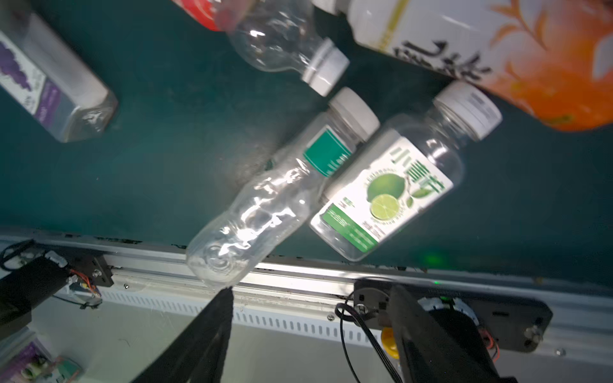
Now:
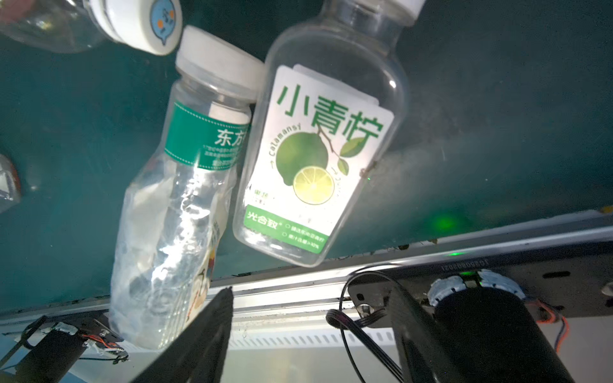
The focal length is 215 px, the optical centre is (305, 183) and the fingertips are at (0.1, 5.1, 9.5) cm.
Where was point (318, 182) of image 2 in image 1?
[388, 205]
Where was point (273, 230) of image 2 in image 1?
[341, 227]
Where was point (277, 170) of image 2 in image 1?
[366, 190]
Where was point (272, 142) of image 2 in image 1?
[373, 173]
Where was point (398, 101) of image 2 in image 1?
[457, 177]
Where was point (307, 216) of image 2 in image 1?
[370, 224]
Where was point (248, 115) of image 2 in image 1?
[354, 148]
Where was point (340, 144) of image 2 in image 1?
[414, 189]
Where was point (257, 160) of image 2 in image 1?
[355, 179]
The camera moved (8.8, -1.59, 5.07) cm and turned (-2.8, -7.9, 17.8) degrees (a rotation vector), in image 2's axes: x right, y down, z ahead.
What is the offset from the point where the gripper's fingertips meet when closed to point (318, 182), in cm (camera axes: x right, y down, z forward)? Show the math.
In image 1: (388, 205)
Lens distortion: small
With the camera's turn undone = (388, 205) rotated by (2.8, 7.9, -17.8) degrees = (425, 163)
Disparity in x = 425 - 318 = 107 px
Pixels from centre = 425 - 305 = 120 px
Depth = (focal length × move right - pixels from centre × move ahead) / disparity = (215 × 8.8 - 120 × 5.07) / 107 = (1892 - 608.4) / 107 = 1283.6 / 107 = 12.0 cm
Right of the camera = (x - centre x) × depth / focal length = (318 - 305) × 12.0 / 215 = 0.7 cm
Down from the camera = (y - centre y) × depth / focal length = (182 - 183) × 12.0 / 215 = -0.1 cm
Offset = (right, down, depth) - fingertips = (0.7, -0.1, 12.0) - (0.1, 5.1, 9.5) = (0.6, -5.2, 2.5) cm
Between the fingers? no
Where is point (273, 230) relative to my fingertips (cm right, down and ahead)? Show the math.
In image 1: (341, 227)
Lens distortion: small
With the camera's turn undone = (341, 227) rotated by (2.8, 7.9, -17.8) degrees = (382, 200)
Disparity in x = 382 - 273 = 109 px
Pixels from centre = 382 - 305 = 77 px
Depth = (focal length × move right - pixels from centre × move ahead) / disparity = (215 × 8.8 - 77 × 5.07) / 109 = (1892 - 390.39) / 109 = 1501.61 / 109 = 13.8 cm
Right of the camera ≈ -2.1 cm
Down from the camera ≈ 2.8 cm
Offset = (right, down, depth) - fingertips = (-2.1, 2.8, 13.8) - (0.1, 5.1, 9.5) = (-2.2, -2.3, 4.3) cm
Between the fingers? no
